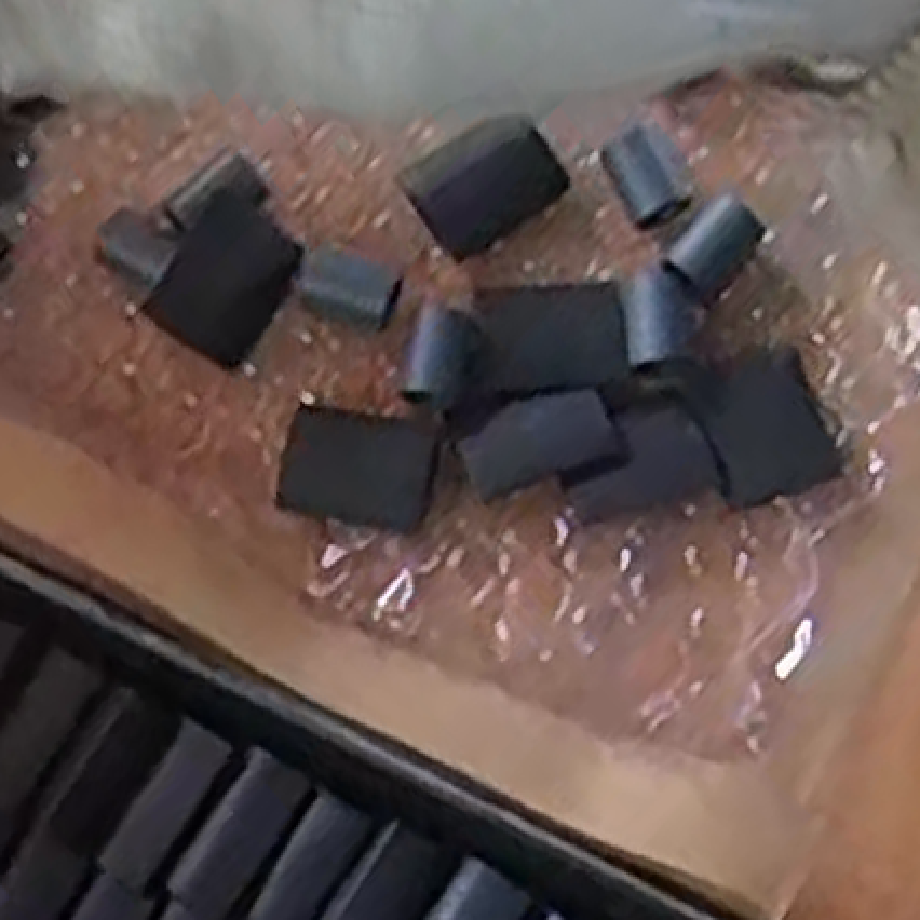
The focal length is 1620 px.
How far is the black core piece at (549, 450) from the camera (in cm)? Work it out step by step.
Edges: (463, 463), (608, 414)
Actual size ≈ 3.2 cm
Size in pixels = √((608 − 463)² + (463 − 414)²) = 153 px
Depth = focal length × actual size / size in pixels = 1620 × 3.2 / 153 = 33.9 cm
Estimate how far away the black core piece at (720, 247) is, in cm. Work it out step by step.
Edges: (747, 206), (684, 282)
Actual size ≈ 2.1 cm
Size in pixels = √((747 − 684)² + (282 − 206)²) = 99 px
Depth = focal length × actual size / size in pixels = 1620 × 2.1 / 99 = 34.4 cm
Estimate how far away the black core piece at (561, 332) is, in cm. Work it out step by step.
Edges: (483, 338), (625, 338)
Actual size ≈ 3.0 cm
Size in pixels = 625 − 483 = 142 px
Depth = focal length × actual size / size in pixels = 1620 × 3.0 / 142 = 34.2 cm
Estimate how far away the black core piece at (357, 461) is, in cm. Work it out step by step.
Edges: (281, 454), (433, 482)
Actual size ≈ 3.3 cm
Size in pixels = √((433 − 281)² + (482 − 454)²) = 155 px
Depth = focal length × actual size / size in pixels = 1620 × 3.3 / 155 = 34.5 cm
